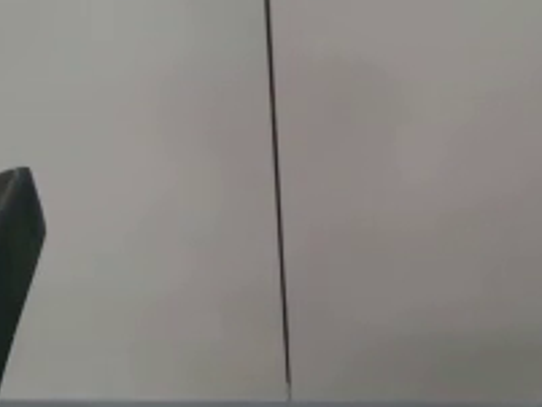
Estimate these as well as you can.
### Which of the point at (x=273, y=1) or the point at (x=346, y=190) is the shorter distance from the camera?
The point at (x=273, y=1)

### Which is the far one, the point at (x=521, y=365) or the point at (x=289, y=149)?
The point at (x=521, y=365)

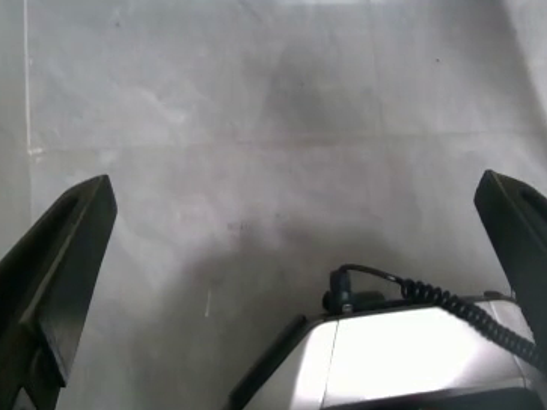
### Which of the point at (x=65, y=174) or the point at (x=526, y=371) is the shorter distance from the camera?
The point at (x=526, y=371)

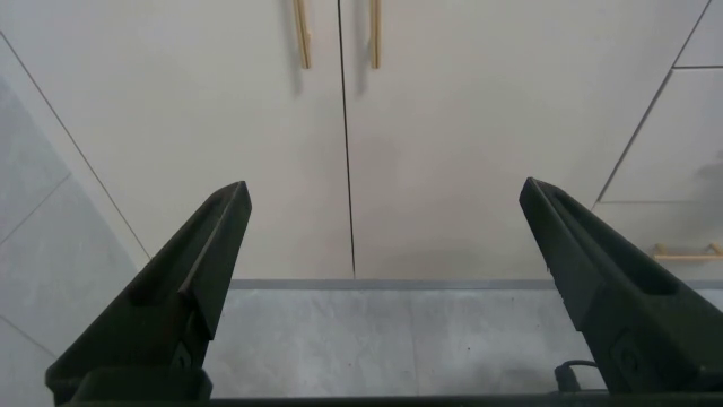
### Which of the point at (x=372, y=372) or the point at (x=156, y=32) is the shorter distance from the camera?
The point at (x=156, y=32)

